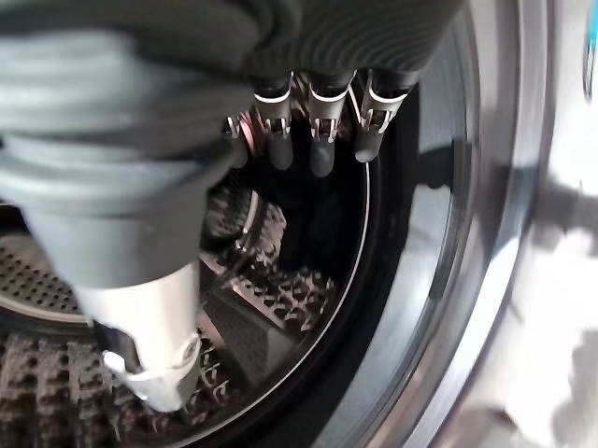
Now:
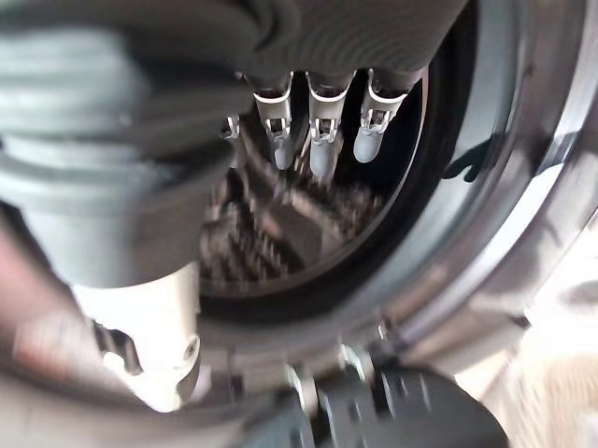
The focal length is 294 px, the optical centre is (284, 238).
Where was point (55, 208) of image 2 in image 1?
on the gripper
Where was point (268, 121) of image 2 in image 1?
on the gripper
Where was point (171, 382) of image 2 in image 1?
on the gripper
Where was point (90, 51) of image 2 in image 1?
on the gripper
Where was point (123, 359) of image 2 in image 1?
on the gripper
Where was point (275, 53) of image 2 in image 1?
on the gripper
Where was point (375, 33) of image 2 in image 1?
on the gripper
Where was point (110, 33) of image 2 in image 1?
on the gripper
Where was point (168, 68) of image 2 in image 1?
on the gripper
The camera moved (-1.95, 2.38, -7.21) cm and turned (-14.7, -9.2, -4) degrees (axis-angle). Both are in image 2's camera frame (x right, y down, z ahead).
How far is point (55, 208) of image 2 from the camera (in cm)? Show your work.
Match in image 1: it moves with the camera, so can't triangulate
Depth ≈ 5.2 cm
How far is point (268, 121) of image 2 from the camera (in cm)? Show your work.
Match in image 1: it moves with the camera, so can't triangulate
Depth ≈ 15.5 cm
